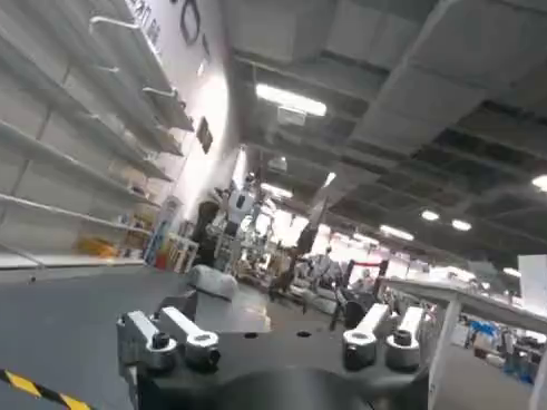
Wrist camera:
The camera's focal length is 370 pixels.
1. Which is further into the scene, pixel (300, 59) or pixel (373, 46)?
Pixel (300, 59), by depth.
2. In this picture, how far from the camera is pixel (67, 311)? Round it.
That's 1.8 metres.
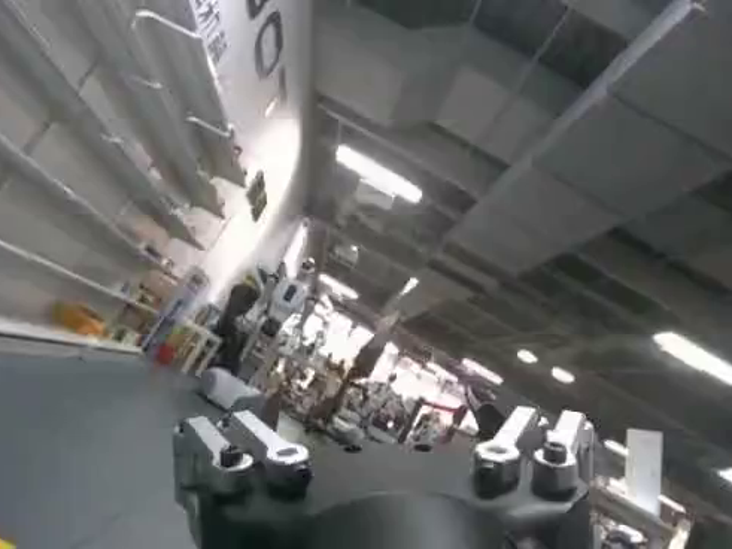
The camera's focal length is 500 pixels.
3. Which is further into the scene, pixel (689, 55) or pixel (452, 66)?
Pixel (452, 66), by depth.
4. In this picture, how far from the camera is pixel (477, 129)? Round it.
That's 5.3 metres.
